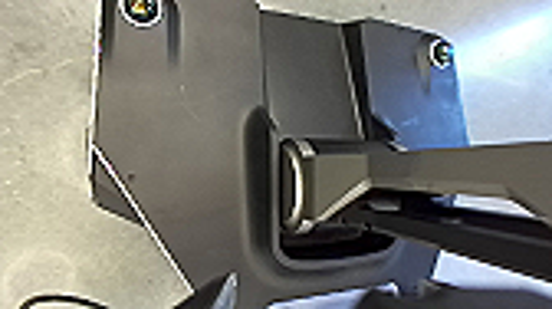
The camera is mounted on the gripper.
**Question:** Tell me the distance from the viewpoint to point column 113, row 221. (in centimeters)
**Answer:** I'd say 65.4 cm.

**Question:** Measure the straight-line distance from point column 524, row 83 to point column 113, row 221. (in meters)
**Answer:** Roughly 1.476 m.

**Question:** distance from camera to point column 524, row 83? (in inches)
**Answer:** Approximately 45.6 in.

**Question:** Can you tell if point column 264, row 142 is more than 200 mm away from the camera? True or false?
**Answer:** true

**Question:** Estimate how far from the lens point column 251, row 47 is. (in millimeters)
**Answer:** About 454 mm.

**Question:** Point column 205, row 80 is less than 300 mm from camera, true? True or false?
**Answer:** false

